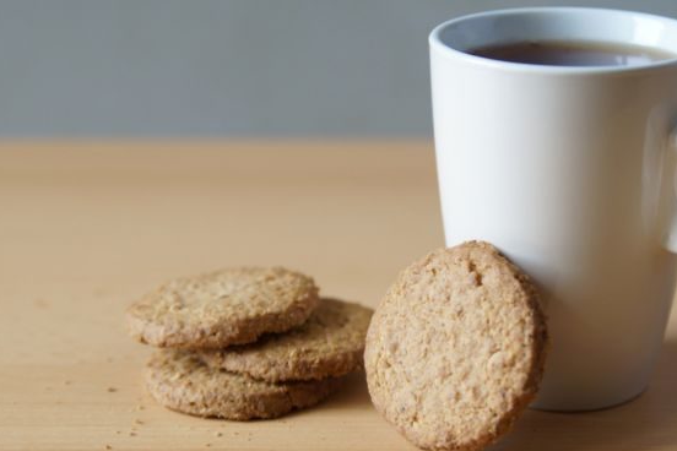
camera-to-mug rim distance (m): 0.543
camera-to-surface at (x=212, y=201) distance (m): 0.799
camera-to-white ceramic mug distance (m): 0.557
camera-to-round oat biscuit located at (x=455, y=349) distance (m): 0.551
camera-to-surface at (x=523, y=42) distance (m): 0.613
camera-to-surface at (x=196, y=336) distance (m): 0.572
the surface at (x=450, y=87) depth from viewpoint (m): 0.566
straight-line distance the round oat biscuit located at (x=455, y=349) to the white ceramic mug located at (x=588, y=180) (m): 0.063
